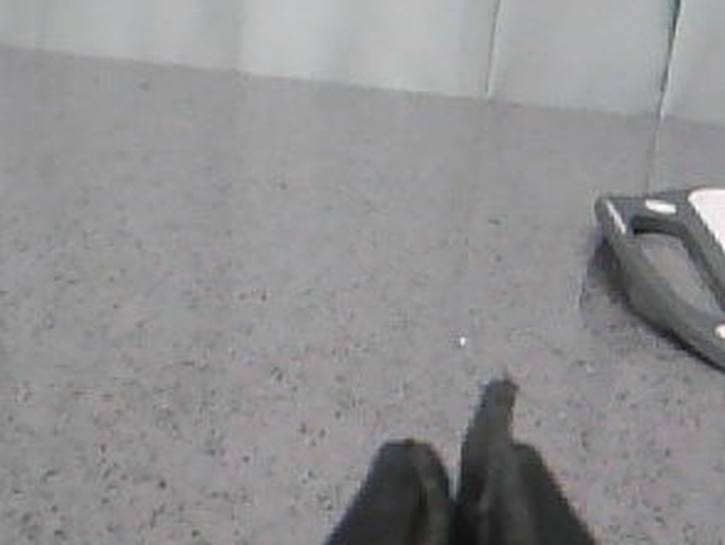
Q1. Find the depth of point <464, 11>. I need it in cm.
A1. about 76.3 cm

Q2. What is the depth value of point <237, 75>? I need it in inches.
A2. about 30.7 in

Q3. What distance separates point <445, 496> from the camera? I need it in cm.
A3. about 11.7 cm

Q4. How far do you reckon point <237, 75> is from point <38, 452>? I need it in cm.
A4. about 48.2 cm

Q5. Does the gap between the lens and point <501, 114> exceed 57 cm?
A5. yes

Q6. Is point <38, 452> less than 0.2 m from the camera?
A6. no

